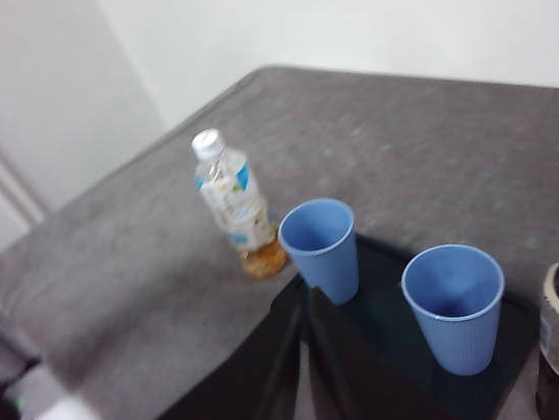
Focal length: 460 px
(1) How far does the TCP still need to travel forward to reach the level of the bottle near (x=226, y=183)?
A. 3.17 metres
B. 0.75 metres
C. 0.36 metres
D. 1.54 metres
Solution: C
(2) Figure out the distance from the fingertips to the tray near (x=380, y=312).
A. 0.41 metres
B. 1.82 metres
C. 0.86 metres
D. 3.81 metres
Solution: A
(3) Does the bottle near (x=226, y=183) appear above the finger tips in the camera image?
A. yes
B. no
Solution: A
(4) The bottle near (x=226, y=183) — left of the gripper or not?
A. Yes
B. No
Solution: A
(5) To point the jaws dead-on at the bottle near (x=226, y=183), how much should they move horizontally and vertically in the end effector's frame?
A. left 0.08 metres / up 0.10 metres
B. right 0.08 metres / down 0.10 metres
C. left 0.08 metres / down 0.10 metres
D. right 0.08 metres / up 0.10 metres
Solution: C
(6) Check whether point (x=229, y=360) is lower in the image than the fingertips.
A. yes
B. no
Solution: A
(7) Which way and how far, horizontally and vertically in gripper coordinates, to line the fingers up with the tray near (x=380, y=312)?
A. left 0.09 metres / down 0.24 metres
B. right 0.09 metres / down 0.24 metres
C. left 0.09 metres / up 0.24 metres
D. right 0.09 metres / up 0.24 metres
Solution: B
